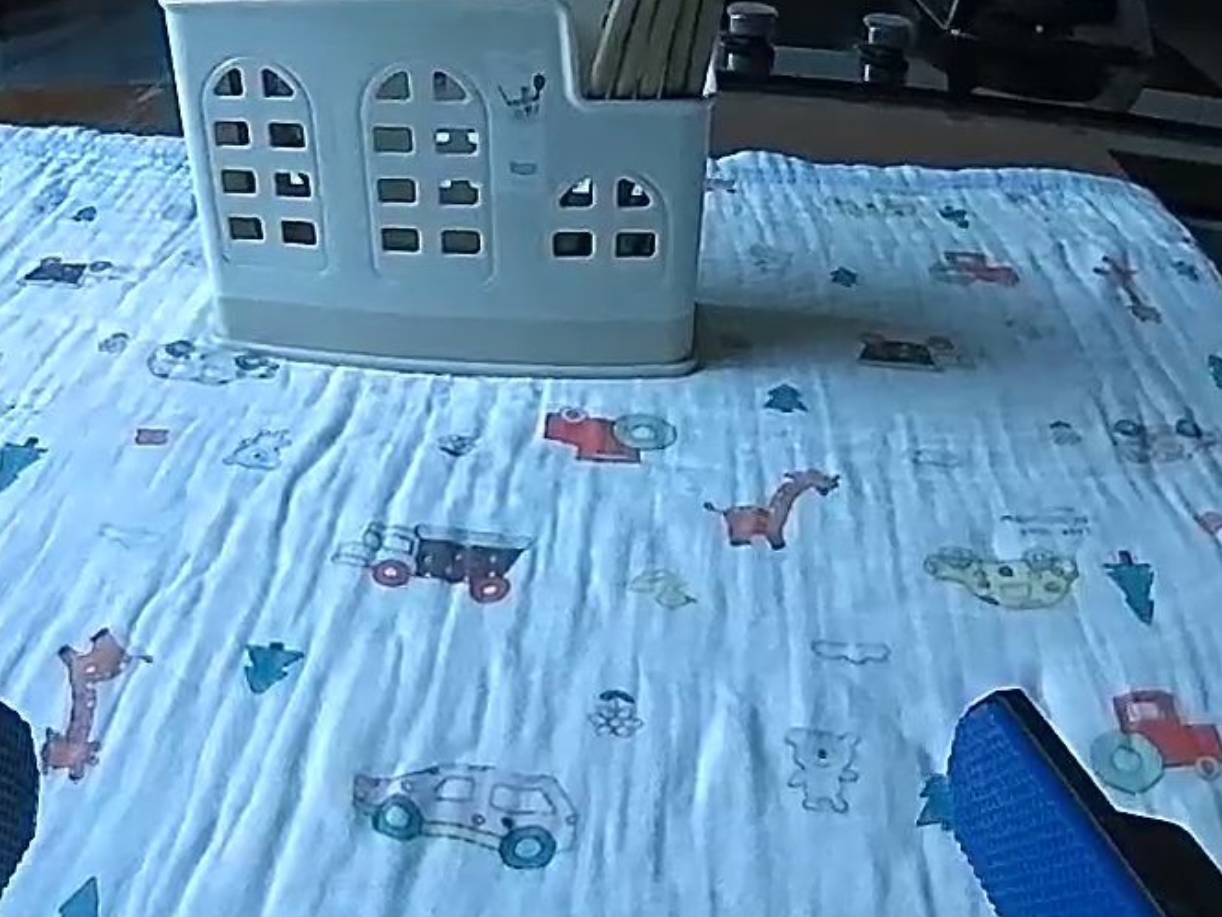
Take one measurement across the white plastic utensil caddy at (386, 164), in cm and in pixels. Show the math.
Real span ≈ 18.5 cm
Edge pixels: (192, 164), (703, 164)
Span in the image = 703 - 192 = 511 px
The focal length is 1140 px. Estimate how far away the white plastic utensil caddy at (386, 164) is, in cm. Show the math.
Distance from the camera = focal length · real span / span in the image = 1140 · 18.5 / 511 = 41.3 cm
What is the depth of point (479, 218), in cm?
39.4
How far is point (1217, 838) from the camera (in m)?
0.23
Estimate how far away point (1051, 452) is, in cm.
37.4
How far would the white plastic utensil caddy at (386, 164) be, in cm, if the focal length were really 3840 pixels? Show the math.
Distance from the camera = focal length · real span / span in the image = 3840 · 18.5 / 511 = 139.0 cm
